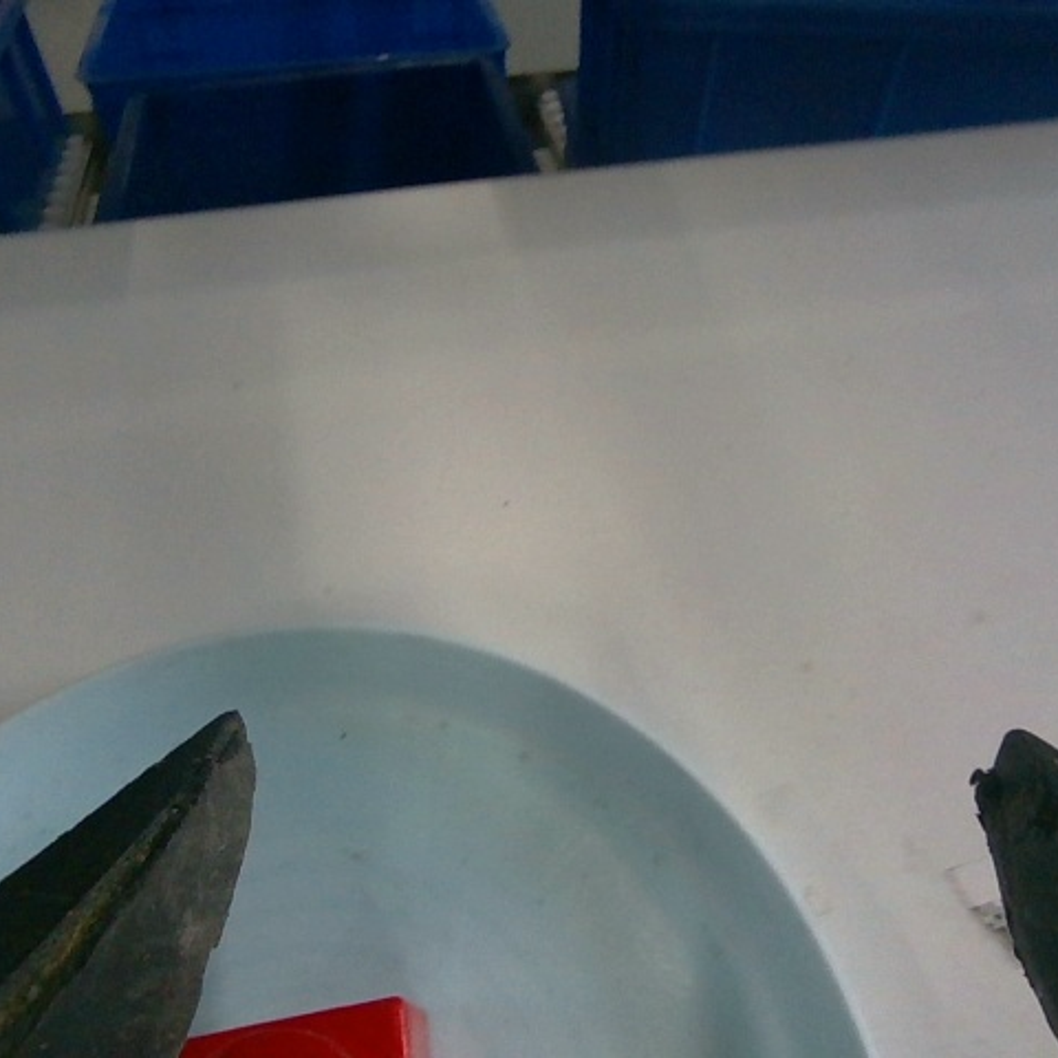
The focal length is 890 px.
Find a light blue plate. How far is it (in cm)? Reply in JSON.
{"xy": [479, 840], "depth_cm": 16.3}
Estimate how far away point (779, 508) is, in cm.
21.3
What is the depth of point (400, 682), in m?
0.17
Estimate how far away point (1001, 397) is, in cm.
23.6
